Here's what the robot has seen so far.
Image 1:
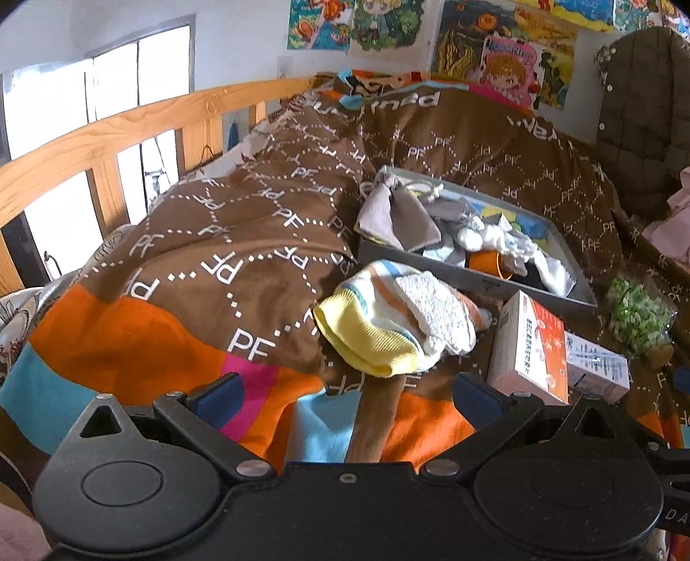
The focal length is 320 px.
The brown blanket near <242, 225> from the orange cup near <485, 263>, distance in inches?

11.2 inches.

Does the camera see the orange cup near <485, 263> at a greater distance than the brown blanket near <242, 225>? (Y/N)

Y.

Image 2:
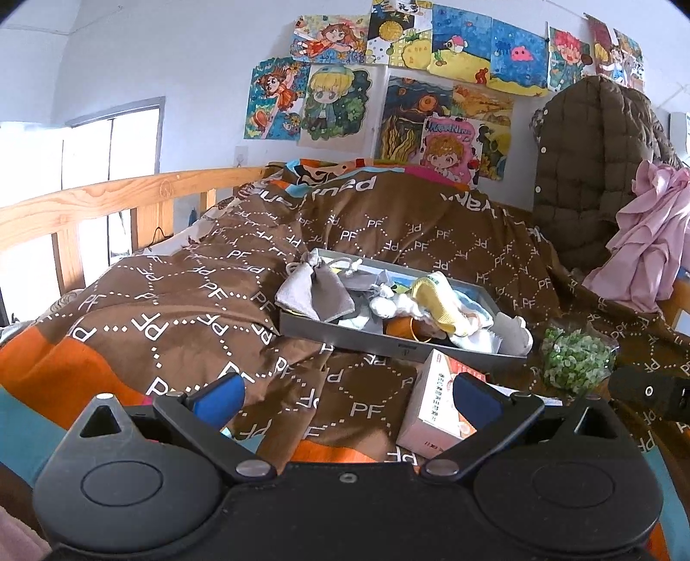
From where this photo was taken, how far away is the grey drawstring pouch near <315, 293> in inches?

17.8 inches.

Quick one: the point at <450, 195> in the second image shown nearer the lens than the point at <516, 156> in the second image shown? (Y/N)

Y.

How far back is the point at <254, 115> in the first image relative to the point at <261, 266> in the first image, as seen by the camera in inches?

14.4 inches.

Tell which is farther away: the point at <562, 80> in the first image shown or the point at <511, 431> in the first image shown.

The point at <562, 80> in the first image shown.

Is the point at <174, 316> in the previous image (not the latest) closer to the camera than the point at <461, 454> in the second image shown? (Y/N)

N.

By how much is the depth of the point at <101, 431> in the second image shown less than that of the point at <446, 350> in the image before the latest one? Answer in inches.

9.6 inches.

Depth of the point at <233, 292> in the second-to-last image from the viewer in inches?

10.0 inches.

